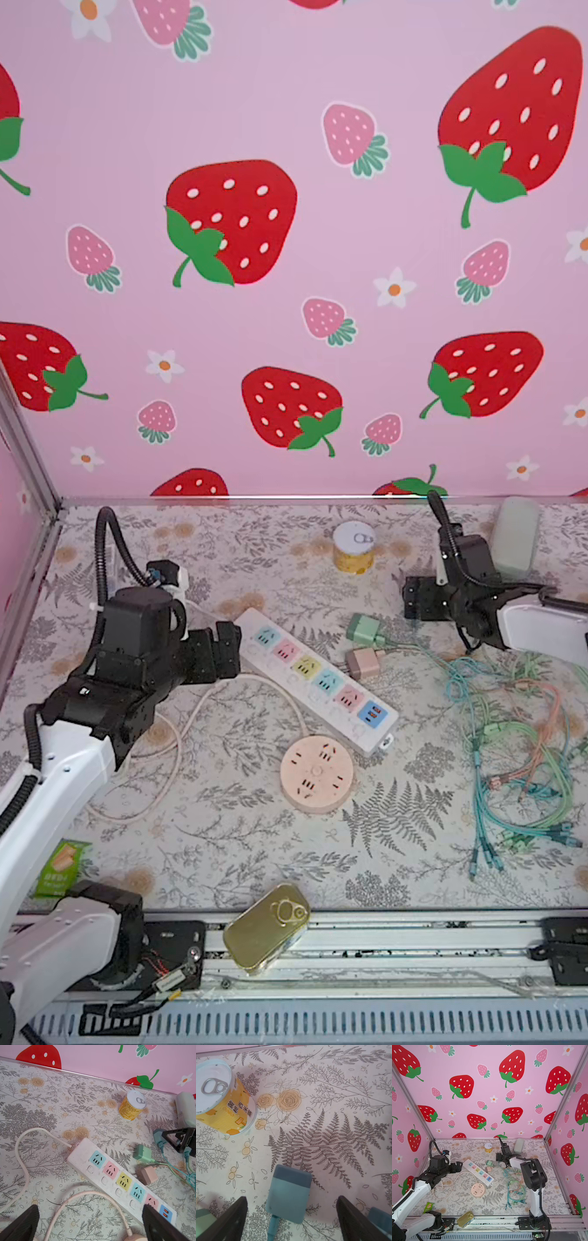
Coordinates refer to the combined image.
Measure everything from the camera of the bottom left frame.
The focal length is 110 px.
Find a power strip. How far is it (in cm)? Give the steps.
Position in the image: (119, 1179)
Edges: (113, 1199), (133, 1175)
Size in the image = √((133 − 113)² + (1199 − 1175)²) = 31 px
True size ≈ 7.8 cm
Distance from the camera = focal length × true size / size in the image = 110 × 7.8 / 31 = 27.7 cm
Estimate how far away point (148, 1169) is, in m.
0.311
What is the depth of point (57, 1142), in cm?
30.1
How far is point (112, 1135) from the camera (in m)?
0.358
